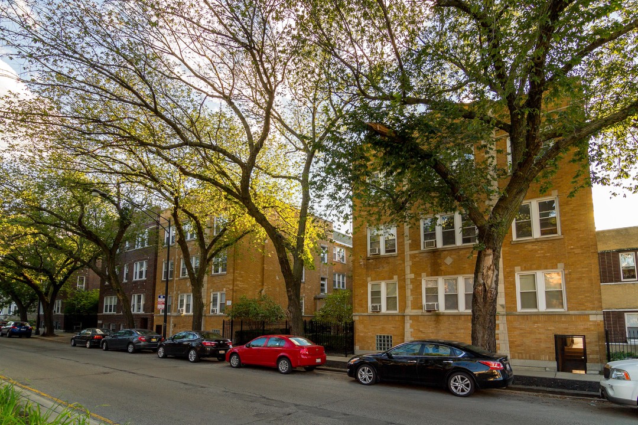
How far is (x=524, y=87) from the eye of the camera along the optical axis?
38.4 feet

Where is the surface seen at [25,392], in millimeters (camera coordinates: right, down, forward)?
(-6493, 3974, 9414)

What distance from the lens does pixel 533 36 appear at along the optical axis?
970cm

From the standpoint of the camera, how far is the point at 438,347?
38.3 ft

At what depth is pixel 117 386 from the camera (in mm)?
11422

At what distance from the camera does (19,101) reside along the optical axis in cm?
1518

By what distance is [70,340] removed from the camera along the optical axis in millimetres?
34406

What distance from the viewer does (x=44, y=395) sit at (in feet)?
31.2

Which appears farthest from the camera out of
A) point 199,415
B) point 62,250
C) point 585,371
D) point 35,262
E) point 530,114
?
point 35,262

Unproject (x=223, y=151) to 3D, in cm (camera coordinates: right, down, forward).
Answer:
(-364, -233, 1627)

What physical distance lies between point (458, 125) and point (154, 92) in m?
10.9

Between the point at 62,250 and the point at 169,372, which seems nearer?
the point at 169,372

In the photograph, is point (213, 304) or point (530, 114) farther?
point (213, 304)

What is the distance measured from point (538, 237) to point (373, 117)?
373 inches

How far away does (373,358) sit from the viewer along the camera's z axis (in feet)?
41.7

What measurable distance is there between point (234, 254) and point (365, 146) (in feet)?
54.5

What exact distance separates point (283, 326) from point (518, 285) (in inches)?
693

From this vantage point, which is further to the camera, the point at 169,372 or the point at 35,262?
the point at 35,262

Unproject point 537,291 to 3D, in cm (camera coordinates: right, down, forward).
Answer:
(887, 320, 1731)

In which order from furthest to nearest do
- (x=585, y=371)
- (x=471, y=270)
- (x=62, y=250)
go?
(x=62, y=250) > (x=471, y=270) > (x=585, y=371)

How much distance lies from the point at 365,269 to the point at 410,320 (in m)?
3.68

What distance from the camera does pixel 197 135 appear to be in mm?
17141

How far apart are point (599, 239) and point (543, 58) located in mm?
23981
